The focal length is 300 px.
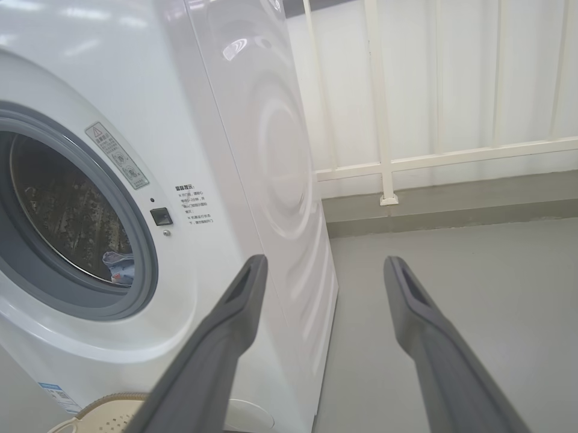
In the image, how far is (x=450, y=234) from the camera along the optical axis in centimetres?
104.8

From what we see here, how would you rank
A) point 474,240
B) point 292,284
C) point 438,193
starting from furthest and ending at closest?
point 438,193, point 474,240, point 292,284

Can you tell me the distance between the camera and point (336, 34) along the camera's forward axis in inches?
42.58

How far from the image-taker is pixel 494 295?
72.2 centimetres

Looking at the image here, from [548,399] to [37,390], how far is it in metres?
1.197

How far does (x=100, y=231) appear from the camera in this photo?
621mm

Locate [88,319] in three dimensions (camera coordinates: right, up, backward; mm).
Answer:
(-343, -178, -527)

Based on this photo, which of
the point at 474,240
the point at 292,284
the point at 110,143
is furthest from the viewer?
the point at 474,240

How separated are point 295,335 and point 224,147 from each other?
1.061 feet

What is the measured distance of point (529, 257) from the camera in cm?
81.6

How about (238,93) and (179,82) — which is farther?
(238,93)

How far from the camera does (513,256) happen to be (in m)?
0.840

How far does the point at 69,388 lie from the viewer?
63.3 cm

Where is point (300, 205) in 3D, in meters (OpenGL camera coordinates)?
(0.025, 0.020, -0.599)

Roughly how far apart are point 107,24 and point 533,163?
1441 mm

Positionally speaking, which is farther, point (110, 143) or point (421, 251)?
point (421, 251)

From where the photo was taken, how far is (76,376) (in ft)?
1.969

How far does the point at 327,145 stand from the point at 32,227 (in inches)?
38.23

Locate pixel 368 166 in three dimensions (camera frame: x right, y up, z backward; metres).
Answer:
(0.332, 0.205, -1.221)

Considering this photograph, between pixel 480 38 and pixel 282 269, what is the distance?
1088 mm

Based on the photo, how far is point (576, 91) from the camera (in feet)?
3.145

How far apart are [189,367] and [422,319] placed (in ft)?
0.191

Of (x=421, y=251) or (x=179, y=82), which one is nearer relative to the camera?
(x=179, y=82)
